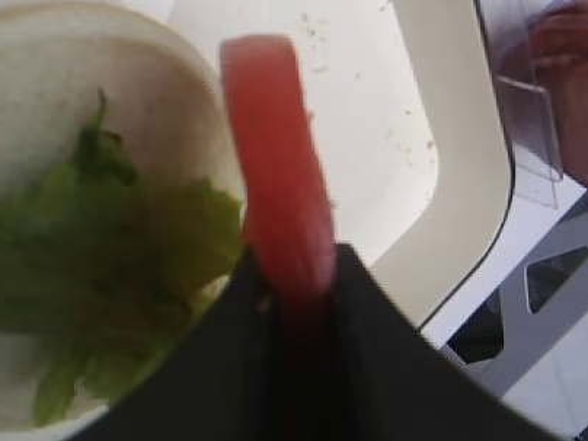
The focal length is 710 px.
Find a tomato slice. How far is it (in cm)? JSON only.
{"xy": [290, 227], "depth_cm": 10.3}
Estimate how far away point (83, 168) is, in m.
0.141
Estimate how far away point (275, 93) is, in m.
0.110
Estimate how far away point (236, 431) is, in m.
0.065
